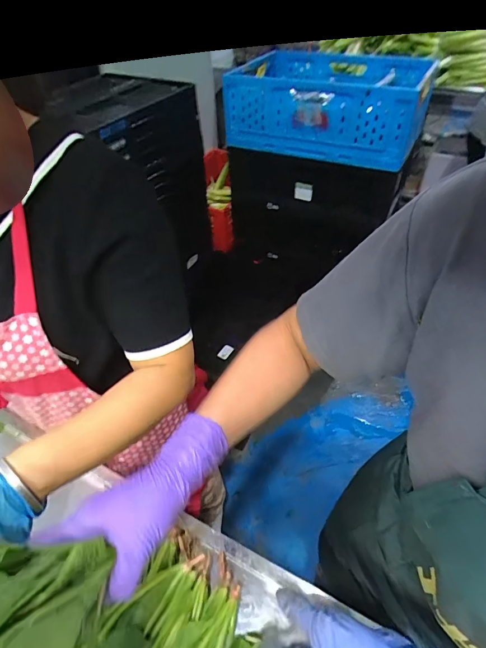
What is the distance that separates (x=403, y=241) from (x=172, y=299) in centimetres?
124.7

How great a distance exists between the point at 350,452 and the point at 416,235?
4.320 ft

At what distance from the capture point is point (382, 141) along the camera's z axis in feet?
3.311

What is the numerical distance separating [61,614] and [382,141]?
3.779 feet

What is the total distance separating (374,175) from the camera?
48.55 inches

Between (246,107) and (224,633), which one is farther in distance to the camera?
(246,107)

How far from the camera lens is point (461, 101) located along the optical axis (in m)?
1.923

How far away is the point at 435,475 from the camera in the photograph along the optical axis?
0.253m

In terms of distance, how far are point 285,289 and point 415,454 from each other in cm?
138.8

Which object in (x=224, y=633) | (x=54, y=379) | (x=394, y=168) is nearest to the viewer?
(x=224, y=633)

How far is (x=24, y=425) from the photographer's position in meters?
0.616

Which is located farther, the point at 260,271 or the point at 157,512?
the point at 260,271

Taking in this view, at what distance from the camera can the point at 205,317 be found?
1.589 meters

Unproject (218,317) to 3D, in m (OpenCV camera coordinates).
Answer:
(-0.109, -0.031, 1.605)

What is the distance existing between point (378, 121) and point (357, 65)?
105.5 cm

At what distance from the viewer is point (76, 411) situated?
1.725 feet

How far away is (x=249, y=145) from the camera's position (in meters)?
1.179

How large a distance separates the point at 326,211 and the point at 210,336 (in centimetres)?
66.3

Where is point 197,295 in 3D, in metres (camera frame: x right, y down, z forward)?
(-0.188, -0.119, 1.503)

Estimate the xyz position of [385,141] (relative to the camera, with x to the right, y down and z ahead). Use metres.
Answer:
(0.393, -0.504, 1.009)

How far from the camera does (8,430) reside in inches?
25.38

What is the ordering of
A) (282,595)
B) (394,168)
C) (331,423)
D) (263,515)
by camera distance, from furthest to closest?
1. (331,423)
2. (263,515)
3. (394,168)
4. (282,595)

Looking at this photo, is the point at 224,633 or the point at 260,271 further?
the point at 260,271
